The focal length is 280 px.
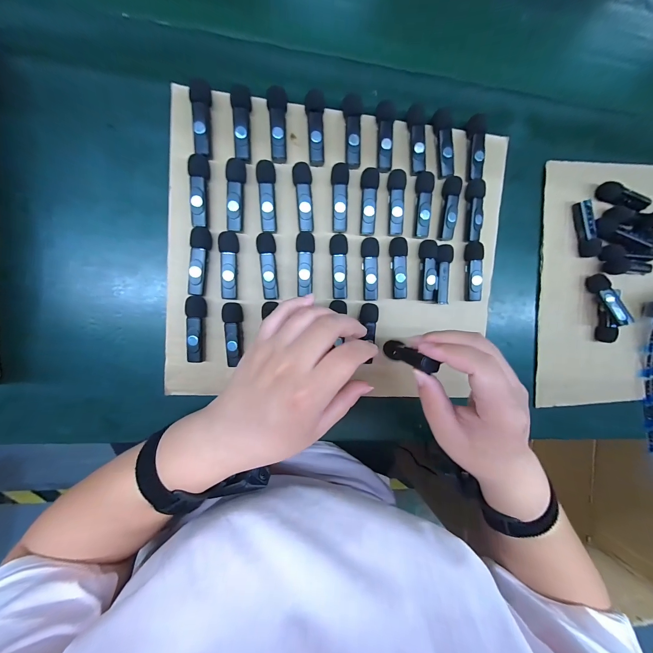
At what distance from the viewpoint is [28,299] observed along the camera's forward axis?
10.33 inches

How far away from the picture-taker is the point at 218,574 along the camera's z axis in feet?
0.616

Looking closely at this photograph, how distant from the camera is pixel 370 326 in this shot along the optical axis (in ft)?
0.978

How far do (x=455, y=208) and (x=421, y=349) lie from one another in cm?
18.1

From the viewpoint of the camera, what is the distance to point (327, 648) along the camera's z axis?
0.165 meters

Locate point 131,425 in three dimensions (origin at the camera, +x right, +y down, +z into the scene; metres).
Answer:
(-0.197, 0.100, 0.281)

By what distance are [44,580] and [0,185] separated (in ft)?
1.079

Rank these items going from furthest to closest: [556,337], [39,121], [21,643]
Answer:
[556,337] → [39,121] → [21,643]

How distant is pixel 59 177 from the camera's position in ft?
0.855

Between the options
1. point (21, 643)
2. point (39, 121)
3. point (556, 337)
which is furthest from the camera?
point (556, 337)

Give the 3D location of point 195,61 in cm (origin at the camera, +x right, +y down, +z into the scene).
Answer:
(-12.3, -25.0, 26.1)

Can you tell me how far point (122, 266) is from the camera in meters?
0.275

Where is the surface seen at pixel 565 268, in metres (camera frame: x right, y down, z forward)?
(0.291, -0.071, 0.338)

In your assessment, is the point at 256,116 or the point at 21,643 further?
the point at 256,116

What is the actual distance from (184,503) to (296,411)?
12.6 cm

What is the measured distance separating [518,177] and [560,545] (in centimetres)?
37.2

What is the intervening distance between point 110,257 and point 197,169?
12.2cm

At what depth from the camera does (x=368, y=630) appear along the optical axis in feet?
0.569

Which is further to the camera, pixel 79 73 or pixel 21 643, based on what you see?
pixel 79 73

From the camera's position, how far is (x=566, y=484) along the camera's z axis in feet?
2.247

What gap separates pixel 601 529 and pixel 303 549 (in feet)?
2.600

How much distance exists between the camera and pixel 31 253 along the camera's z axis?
259 mm
